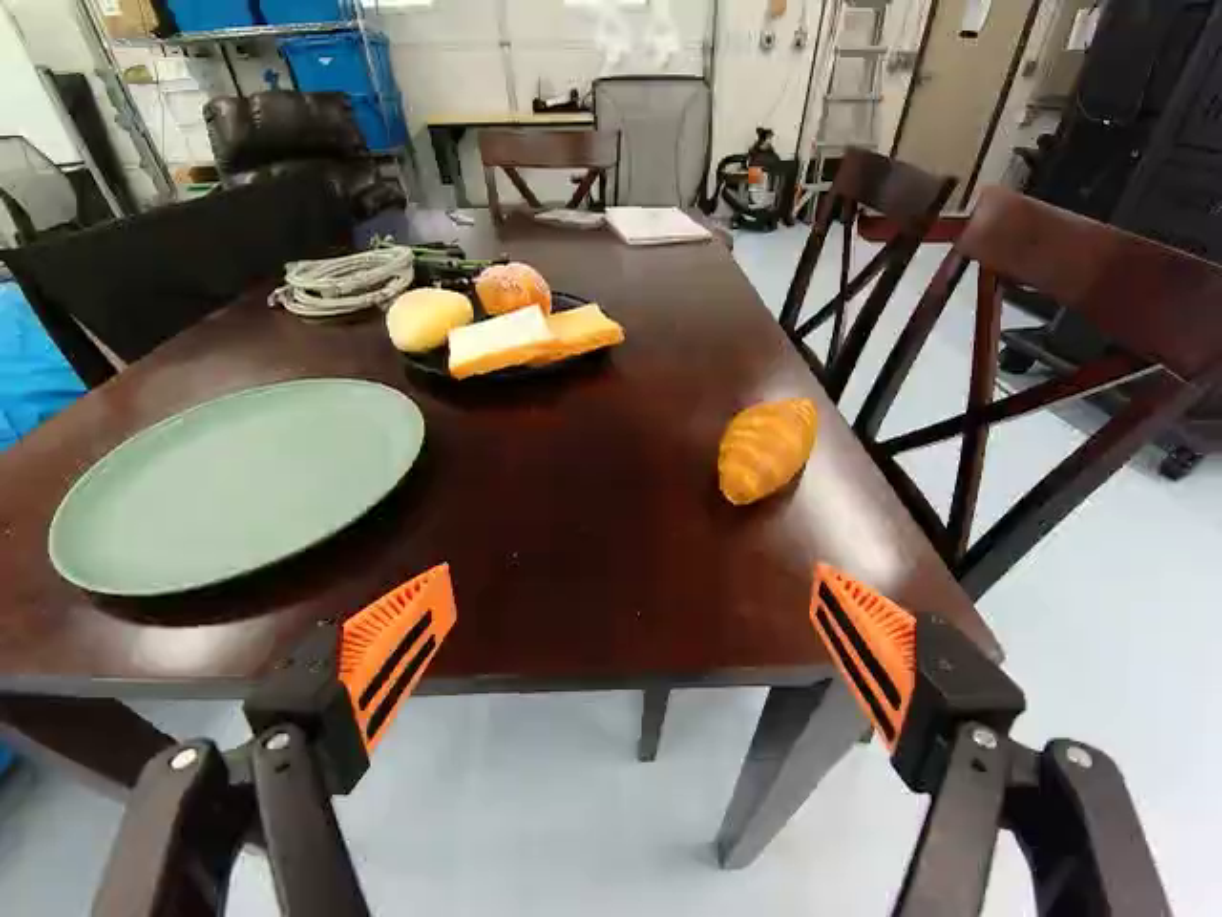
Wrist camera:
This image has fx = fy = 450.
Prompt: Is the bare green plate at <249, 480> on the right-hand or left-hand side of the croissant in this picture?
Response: Left.

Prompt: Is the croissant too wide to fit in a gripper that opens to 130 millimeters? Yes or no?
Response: No.

